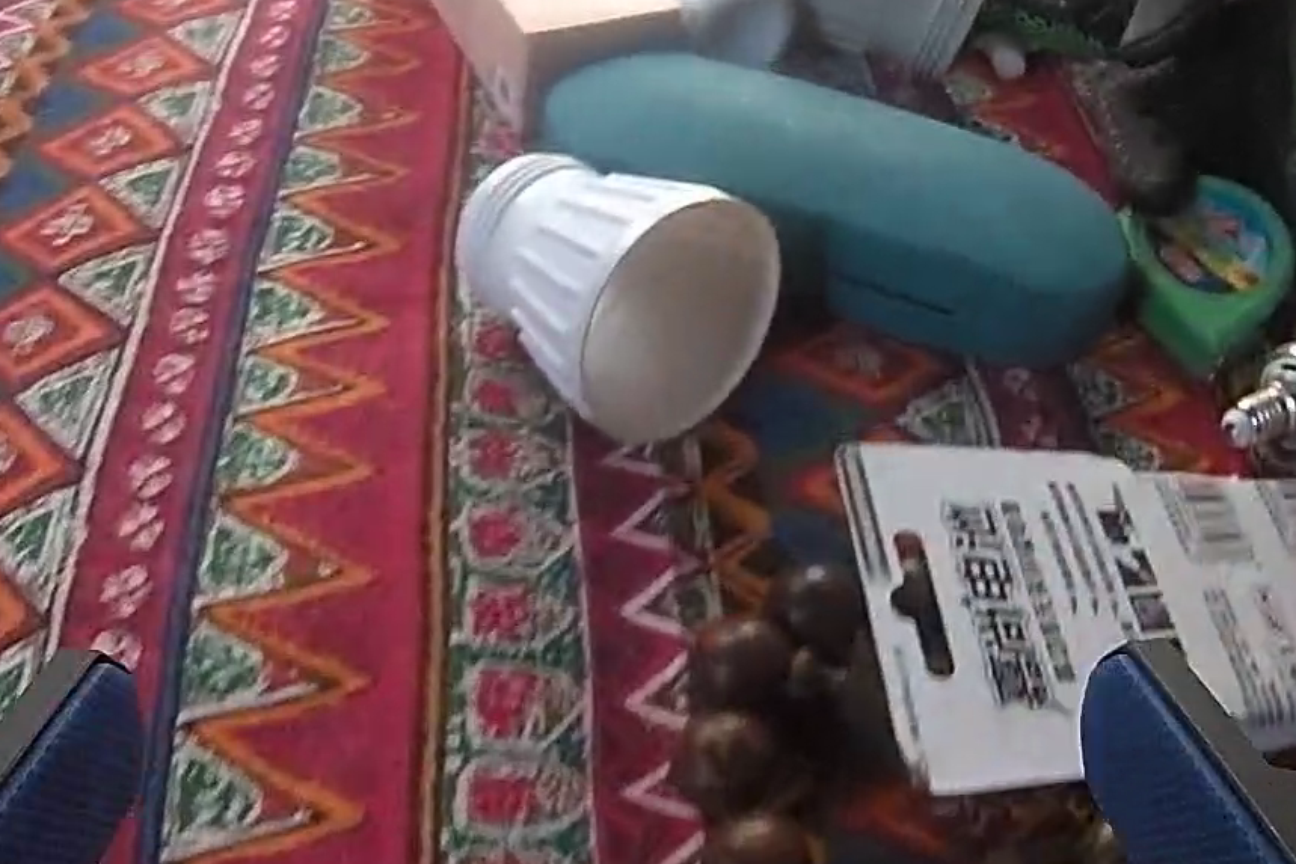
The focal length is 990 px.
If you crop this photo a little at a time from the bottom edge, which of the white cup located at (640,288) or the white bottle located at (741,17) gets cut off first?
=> the white cup
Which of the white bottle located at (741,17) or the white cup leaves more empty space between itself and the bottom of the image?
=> the white bottle
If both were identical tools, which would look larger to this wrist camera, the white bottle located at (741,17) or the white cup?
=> the white cup
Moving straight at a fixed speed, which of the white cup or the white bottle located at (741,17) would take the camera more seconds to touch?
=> the white bottle
